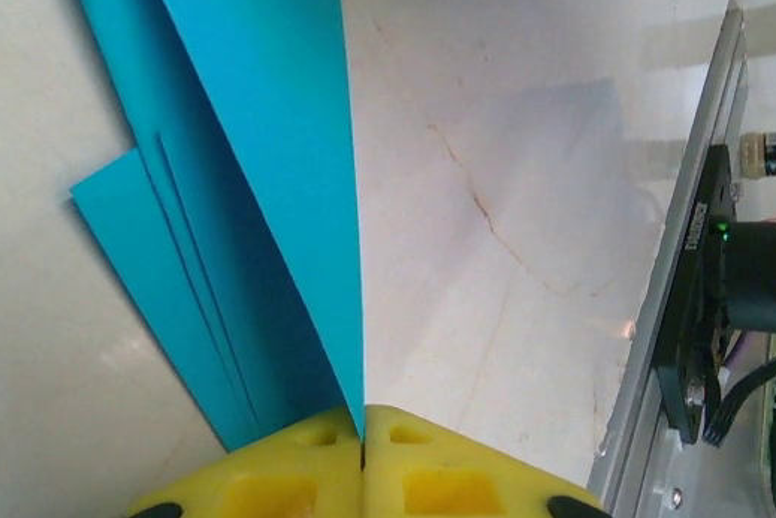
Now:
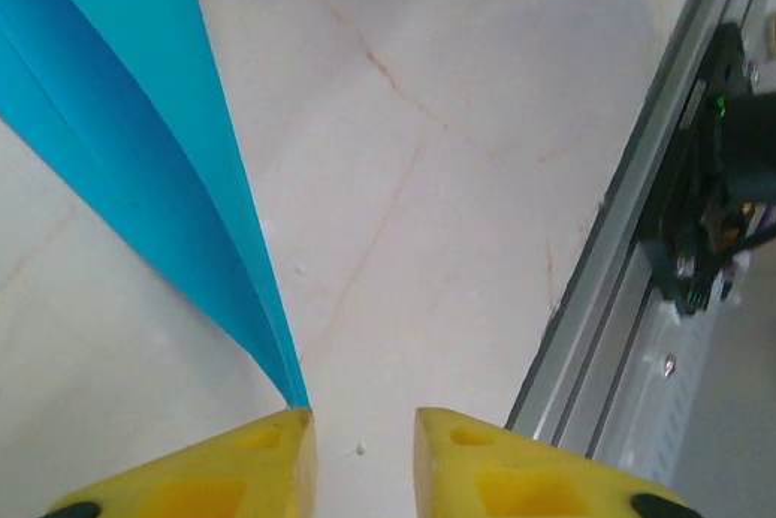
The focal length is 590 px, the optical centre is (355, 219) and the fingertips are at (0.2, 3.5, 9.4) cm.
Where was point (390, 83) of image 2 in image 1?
[493, 232]
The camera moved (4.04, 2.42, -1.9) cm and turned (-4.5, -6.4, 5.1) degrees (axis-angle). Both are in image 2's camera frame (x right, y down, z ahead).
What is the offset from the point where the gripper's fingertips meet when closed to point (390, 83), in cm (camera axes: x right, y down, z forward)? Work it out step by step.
Same point in image 1: (493, 232)
Lens distortion: small
Corrected for the turn = (493, 232) rotated by (4.5, 6.4, -5.1) degrees = (564, 170)
Parallax in x = 564 - 390 = 174 px
Pixels from centre = 564 - 355 = 209 px
Depth = (focal length · move right - pixels from centre · move ahead) / parallax = (590 · 4.04 - 209 · (-1.9)) / 174 = (2383.6 - (-397.1)) / 174 = 2780.7 / 174 = 16.0 cm
Right of the camera = (x - centre x) · depth / focal length = (390 - 355) · 16.0 / 590 = 0.9 cm
Down from the camera = (y - centre y) · depth / focal length = (83 - 219) · 16.0 / 590 = -3.7 cm
From the fingertips = (right, down, depth) - fingertips = (0.9, -3.7, 16.0) - (0.2, 3.5, 9.4) = (0.7, -7.2, 6.6) cm
Is that point where the fingertips would close? no
